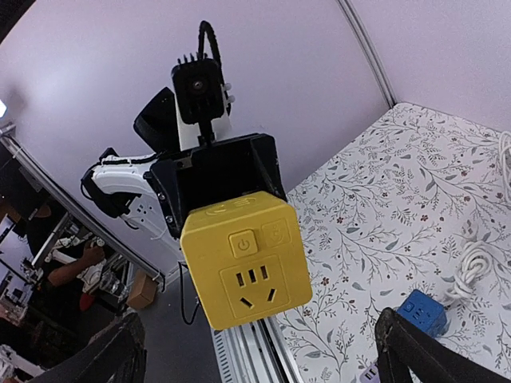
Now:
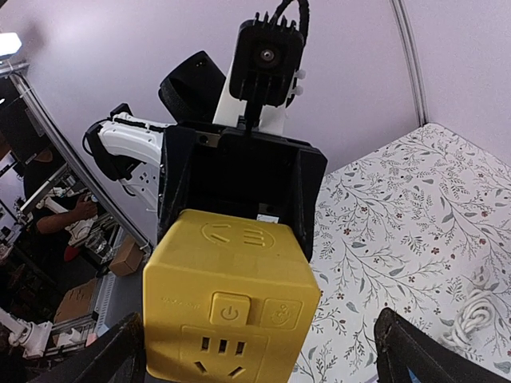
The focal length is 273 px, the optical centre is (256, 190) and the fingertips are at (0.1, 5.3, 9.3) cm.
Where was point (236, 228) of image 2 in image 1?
[228, 204]
